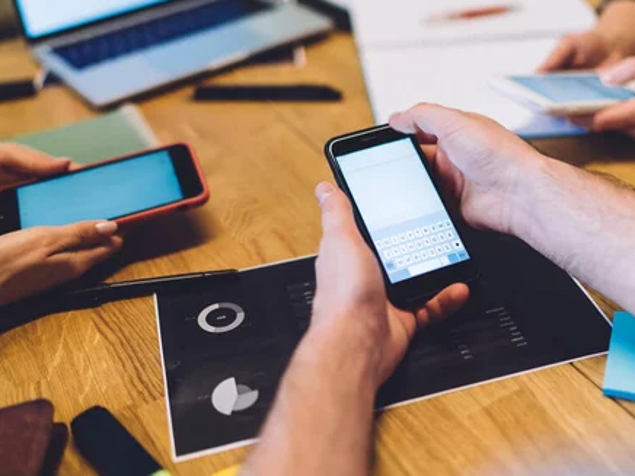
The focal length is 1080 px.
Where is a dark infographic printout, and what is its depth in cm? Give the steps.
Location: (442, 360)
Edges: (166, 369), (594, 307)
Span in pixels = √((594 - 166)² + (369 - 307)²) = 432 px
Actual span ≈ 27.0 cm
Distance = focal length × actual span / span in pixels = 1080 × 27.0 / 432 = 67.5 cm
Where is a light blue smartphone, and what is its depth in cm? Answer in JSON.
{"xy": [567, 92], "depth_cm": 82.7}
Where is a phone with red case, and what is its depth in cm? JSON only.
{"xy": [107, 191], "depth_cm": 76.1}
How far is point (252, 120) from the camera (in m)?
0.91
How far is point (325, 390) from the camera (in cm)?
60.1
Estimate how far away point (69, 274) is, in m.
0.71
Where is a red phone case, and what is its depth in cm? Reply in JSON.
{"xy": [158, 208], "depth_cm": 74.0}
